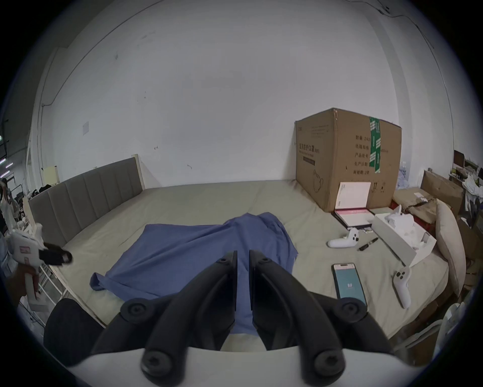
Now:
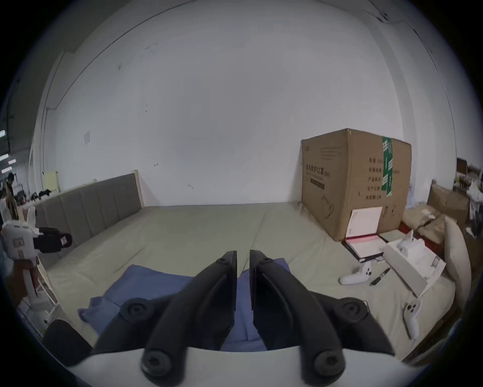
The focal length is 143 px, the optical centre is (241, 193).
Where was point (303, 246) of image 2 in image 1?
[294, 215]
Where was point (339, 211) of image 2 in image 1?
[328, 183]
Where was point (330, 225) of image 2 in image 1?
[321, 197]
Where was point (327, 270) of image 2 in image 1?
[316, 235]
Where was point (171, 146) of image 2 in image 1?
[170, 129]
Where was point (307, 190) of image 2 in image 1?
[300, 168]
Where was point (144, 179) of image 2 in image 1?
[145, 163]
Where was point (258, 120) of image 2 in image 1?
[253, 103]
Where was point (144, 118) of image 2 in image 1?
[143, 104]
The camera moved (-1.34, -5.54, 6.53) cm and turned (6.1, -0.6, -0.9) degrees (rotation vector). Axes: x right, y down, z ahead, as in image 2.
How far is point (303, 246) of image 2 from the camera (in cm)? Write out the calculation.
Match in image 1: (294, 215)
Lens distortion: too large to triangulate
Depth: about 55.3 cm
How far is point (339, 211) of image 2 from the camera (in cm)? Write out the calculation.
Match in image 1: (328, 183)
Lens distortion: too large to triangulate
Depth: about 53.6 cm
